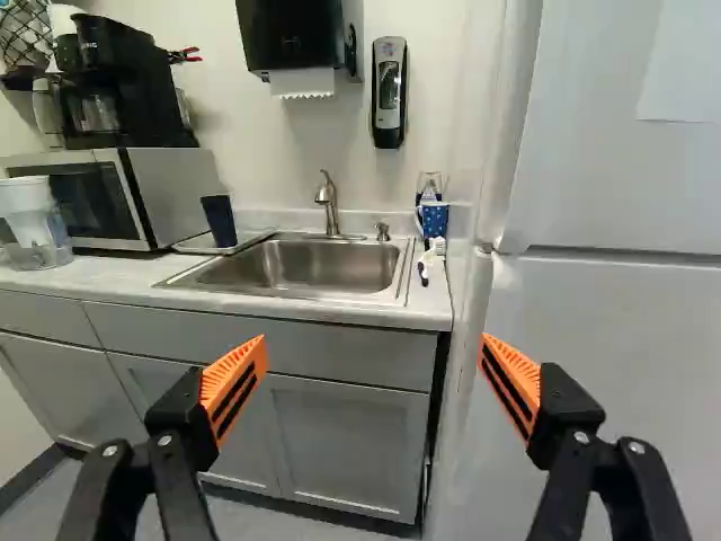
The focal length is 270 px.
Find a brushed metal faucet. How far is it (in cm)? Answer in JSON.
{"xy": [327, 196], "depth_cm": 77.4}
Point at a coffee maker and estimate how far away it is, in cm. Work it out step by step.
Pixel: (116, 95)
Endpoints: (124, 25), (127, 147)
Apparent size = √((127 − 124)² + (147 − 25)²) = 122 px
Real size ≈ 32.5 cm
Distance from the camera = focal length × real size ÷ apparent size = 270 × 32.5 ÷ 122 = 71.9 cm
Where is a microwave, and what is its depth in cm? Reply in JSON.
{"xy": [121, 197], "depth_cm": 74.8}
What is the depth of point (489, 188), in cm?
29.6
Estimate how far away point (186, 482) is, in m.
0.089
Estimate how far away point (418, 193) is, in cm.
94.1
